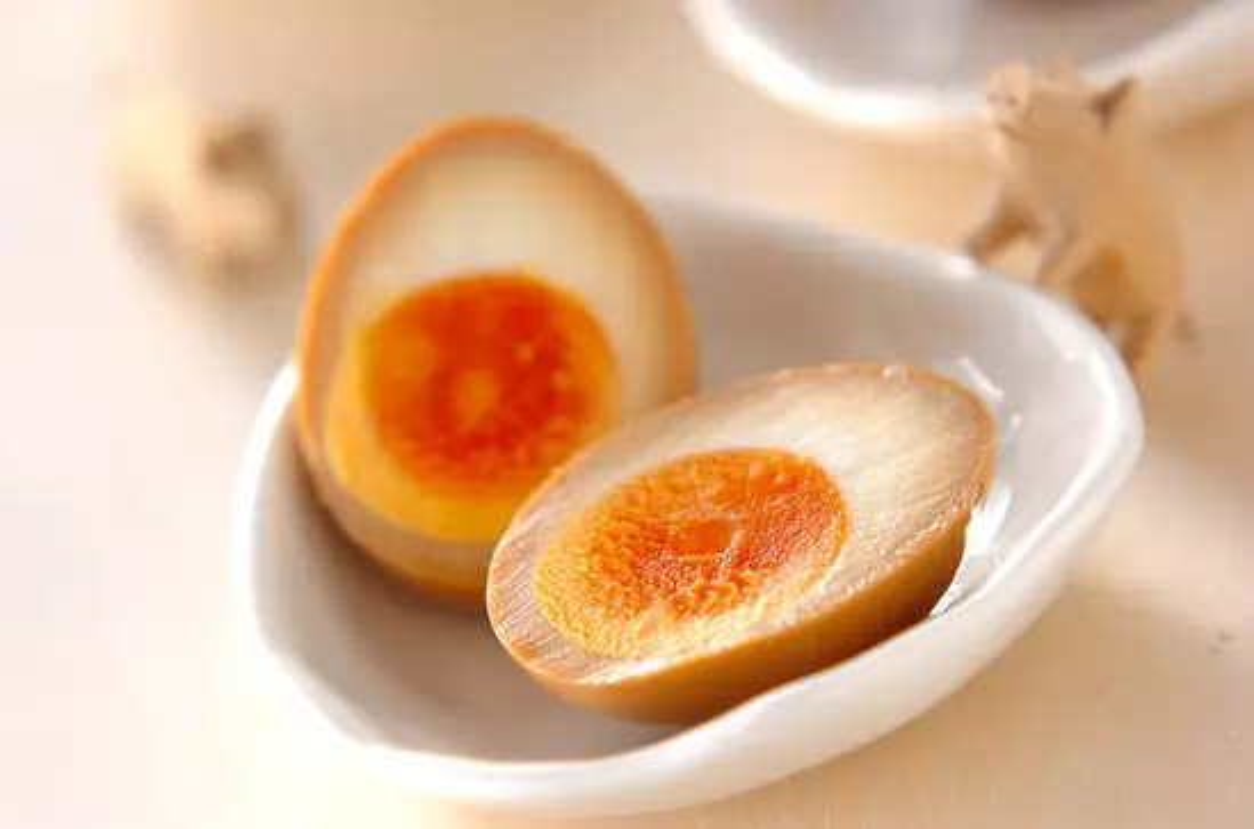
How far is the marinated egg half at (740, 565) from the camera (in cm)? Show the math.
Endpoints: (492, 630), (994, 417)
True size ~ 5.5 cm
Size in the image = sqrt((994 - 492)**2 + (630 - 417)**2) = 545 px
Focal length ~ 5100 px
Depth = focal length * true size / size in the image = 5100 * 5.5 / 545 = 51.5 cm
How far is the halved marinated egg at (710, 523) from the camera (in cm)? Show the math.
Endpoints: (498, 641), (995, 427)
True size ~ 5.5 cm
Size in the image = sqrt((995 - 498)**2 + (641 - 427)**2) = 541 px
Depth = focal length * true size / size in the image = 5100 * 5.5 / 541 = 51.8 cm
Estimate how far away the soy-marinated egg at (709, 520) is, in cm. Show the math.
Endpoints: (491, 627), (993, 416)
True size ~ 5.5 cm
Size in the image = sqrt((993 - 491)**2 + (627 - 416)**2) = 545 px
Depth = focal length * true size / size in the image = 5100 * 5.5 / 545 = 51.5 cm
